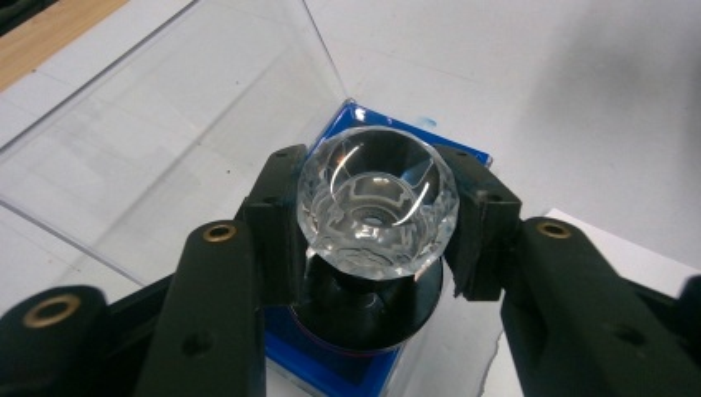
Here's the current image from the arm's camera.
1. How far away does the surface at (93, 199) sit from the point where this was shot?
20 centimetres.
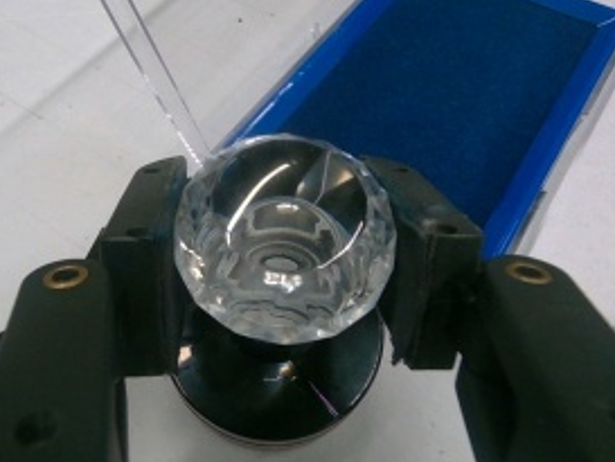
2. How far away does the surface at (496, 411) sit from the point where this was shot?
7 centimetres.
